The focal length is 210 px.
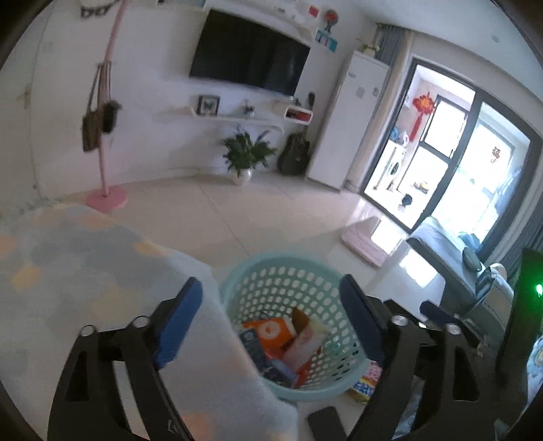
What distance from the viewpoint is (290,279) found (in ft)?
1.31

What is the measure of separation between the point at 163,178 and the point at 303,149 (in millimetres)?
1526

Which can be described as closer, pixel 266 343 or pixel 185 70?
pixel 266 343

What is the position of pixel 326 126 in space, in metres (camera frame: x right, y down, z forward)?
(0.594, -1.060, 2.029)

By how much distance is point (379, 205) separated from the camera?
8.199 feet

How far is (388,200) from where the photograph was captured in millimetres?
2791

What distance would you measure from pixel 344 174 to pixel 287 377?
2323mm

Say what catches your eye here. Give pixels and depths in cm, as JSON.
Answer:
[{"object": "colourful packet", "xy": [368, 379], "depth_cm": 38.1}]

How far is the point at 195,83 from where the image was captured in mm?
1238

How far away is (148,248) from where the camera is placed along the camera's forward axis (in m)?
0.21

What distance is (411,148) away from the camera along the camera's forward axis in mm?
2839

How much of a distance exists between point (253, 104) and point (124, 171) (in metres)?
1.25

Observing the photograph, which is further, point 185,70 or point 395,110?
point 395,110

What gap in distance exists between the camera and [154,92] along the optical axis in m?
1.09

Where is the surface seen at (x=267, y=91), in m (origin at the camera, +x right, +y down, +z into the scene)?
(-0.039, -1.199, 1.616)

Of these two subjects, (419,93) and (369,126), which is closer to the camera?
(369,126)

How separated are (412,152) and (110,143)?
13.254 ft

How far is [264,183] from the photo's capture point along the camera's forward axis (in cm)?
203.3
